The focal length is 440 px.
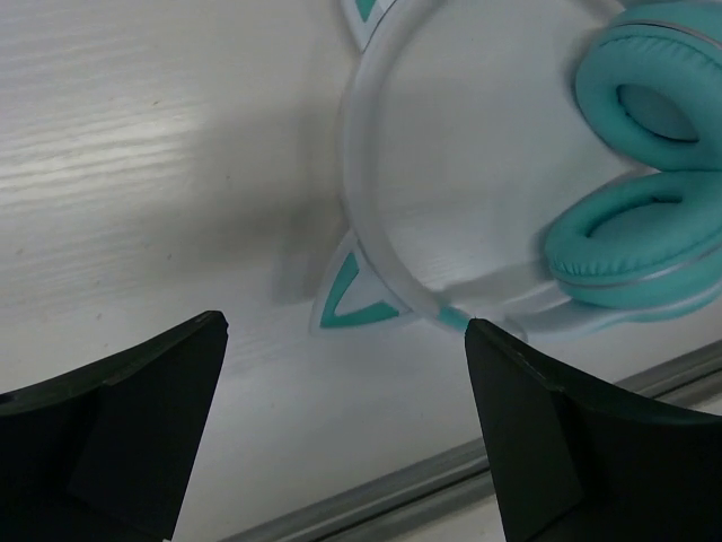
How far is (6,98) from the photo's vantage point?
0.164 meters

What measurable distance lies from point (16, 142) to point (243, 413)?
5.99 inches

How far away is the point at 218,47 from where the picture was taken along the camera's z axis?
0.181 metres

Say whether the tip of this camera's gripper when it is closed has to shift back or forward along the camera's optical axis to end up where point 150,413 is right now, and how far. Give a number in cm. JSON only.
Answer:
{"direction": "back", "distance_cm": 4.9}

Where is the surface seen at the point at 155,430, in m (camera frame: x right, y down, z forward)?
(-0.048, 0.036, 0.102)

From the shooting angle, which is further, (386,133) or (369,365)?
(369,365)

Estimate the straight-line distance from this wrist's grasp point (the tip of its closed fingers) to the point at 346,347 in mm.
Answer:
87

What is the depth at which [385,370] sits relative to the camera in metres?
0.244

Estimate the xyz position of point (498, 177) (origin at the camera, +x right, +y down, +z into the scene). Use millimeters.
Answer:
(73, -52, 236)

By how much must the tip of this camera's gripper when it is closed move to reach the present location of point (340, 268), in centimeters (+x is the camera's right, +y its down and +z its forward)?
(-0.3, -2.0, 4.6)

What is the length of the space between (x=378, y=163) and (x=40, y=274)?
155mm

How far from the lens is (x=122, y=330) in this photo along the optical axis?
7.76 inches

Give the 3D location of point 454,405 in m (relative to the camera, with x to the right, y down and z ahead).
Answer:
(0.056, 0.078, 0.265)

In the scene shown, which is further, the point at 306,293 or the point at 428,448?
the point at 428,448

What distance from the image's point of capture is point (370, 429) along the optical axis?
9.88 inches

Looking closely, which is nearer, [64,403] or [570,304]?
[64,403]

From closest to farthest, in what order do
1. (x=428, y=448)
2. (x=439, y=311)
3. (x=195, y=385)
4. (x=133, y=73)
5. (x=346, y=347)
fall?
1. (x=195, y=385)
2. (x=133, y=73)
3. (x=439, y=311)
4. (x=346, y=347)
5. (x=428, y=448)

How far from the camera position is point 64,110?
0.171 m

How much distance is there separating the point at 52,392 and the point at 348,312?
0.128 metres

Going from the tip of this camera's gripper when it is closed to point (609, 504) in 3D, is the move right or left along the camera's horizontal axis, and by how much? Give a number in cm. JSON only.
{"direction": "right", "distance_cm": 4.3}

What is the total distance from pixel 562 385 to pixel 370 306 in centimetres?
12.2

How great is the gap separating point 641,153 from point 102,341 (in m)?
0.280

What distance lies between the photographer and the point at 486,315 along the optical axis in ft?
0.839

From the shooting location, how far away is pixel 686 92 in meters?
0.179

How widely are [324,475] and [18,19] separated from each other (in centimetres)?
24.8

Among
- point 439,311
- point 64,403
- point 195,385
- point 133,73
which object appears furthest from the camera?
point 439,311

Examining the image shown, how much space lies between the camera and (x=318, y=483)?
0.250m
